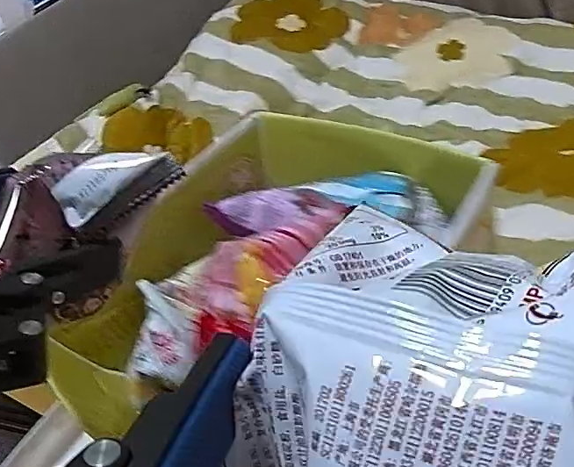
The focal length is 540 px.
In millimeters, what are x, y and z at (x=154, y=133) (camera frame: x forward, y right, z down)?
(1118, -289, -205)

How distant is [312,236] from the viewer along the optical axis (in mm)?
339

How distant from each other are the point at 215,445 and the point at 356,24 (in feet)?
4.37

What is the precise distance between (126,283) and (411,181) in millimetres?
252

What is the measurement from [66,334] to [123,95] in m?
0.83

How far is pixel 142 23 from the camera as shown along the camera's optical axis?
52.24 inches

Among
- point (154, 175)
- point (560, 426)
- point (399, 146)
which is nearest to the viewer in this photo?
point (560, 426)

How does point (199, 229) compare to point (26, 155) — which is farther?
point (26, 155)

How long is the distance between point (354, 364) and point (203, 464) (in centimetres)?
3.3

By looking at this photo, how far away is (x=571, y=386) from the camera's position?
0.252 ft

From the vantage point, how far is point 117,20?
1288 millimetres

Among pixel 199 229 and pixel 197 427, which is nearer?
pixel 197 427

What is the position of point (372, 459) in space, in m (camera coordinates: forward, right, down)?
(0.088, 0.013, 0.040)

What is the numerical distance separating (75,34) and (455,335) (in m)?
1.37

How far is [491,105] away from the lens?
37.02 inches

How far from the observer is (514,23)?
3.570ft

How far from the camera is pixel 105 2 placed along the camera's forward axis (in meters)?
1.26

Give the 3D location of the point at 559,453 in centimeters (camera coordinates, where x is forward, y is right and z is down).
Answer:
(7.3, 4.1, 3.6)

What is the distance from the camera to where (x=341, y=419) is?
0.305ft

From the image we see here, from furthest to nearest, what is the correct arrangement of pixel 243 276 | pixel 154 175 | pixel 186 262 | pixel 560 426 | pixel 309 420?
1. pixel 186 262
2. pixel 243 276
3. pixel 154 175
4. pixel 309 420
5. pixel 560 426

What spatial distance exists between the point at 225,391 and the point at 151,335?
0.30 m

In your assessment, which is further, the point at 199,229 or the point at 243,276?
the point at 199,229

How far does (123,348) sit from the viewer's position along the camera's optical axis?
17.99 inches
